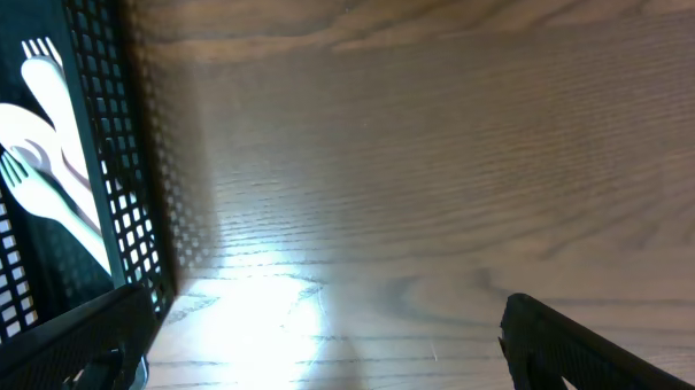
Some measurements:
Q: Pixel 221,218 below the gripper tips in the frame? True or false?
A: False.
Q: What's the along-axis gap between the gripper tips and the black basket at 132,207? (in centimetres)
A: About 14.3 cm.
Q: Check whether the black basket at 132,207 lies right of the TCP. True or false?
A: False.
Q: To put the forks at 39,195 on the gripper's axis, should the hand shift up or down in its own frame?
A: Down.
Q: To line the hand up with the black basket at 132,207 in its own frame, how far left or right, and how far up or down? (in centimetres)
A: Left 12.7 cm, down 4.5 cm.
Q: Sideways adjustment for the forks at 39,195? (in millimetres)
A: Left 200 mm.
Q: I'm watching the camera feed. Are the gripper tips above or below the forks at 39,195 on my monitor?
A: Below.
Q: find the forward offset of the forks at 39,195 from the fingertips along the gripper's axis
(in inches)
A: About 6.2 in.
